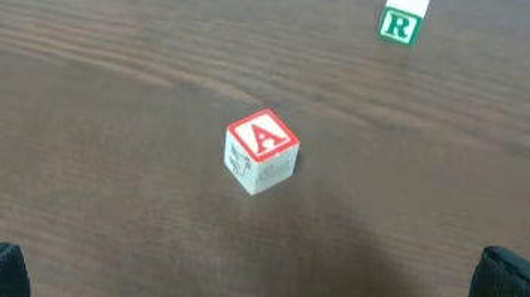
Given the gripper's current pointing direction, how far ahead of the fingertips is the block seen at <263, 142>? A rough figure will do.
15 cm.
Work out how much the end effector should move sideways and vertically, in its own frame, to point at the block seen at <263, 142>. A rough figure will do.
1 cm to the right, 6 cm down.
